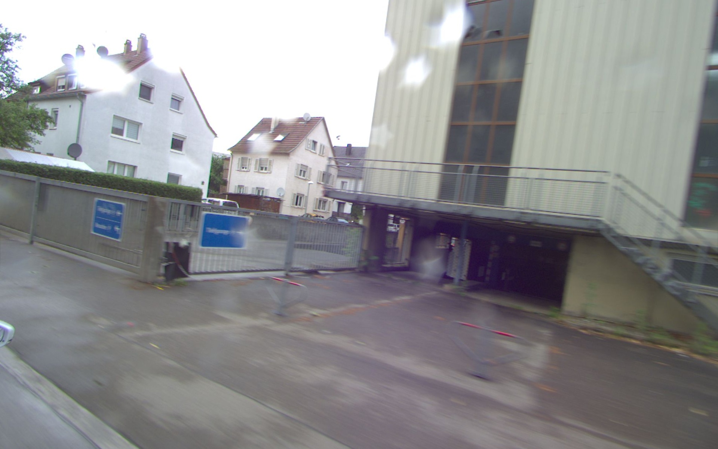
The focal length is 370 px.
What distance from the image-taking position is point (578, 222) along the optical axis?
8.62 m

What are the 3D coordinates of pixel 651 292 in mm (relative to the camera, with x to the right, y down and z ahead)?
(6875, 1306, 8734)

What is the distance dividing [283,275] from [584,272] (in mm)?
7790

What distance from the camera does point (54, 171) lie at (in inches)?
631

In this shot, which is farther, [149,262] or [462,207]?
[462,207]

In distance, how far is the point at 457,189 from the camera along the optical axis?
418 inches

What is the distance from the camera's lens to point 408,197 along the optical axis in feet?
38.5

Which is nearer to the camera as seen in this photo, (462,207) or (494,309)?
(494,309)

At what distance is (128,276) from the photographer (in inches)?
274

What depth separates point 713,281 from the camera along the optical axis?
794 cm

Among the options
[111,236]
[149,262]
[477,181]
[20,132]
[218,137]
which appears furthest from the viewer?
[218,137]

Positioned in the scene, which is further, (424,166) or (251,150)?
(251,150)

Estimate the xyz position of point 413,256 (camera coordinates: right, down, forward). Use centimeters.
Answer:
(233, 96, 1632)

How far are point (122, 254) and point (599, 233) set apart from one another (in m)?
10.8

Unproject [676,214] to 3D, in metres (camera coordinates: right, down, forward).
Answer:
(7.24, -0.45, 8.47)

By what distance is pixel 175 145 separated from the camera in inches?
1195

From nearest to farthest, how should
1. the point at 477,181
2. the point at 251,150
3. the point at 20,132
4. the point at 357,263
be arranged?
the point at 477,181 < the point at 357,263 < the point at 20,132 < the point at 251,150

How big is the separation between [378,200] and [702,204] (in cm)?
777

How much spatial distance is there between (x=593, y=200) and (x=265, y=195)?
3114cm

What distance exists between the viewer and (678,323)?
8.45 metres

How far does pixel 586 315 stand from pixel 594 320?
0.69 feet

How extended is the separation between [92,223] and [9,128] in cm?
1748

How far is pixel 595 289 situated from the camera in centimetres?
800
